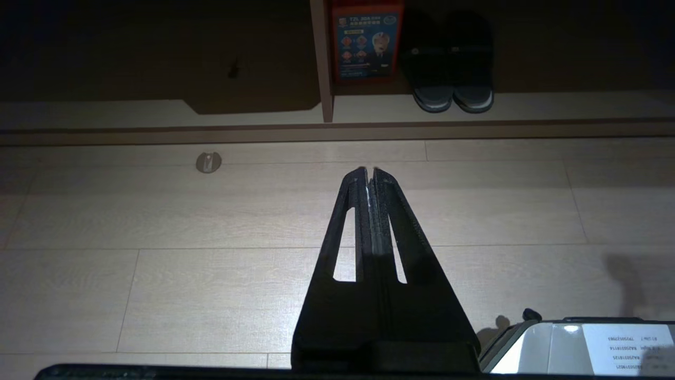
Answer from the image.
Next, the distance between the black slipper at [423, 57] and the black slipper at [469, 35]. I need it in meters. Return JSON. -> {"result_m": 0.128}
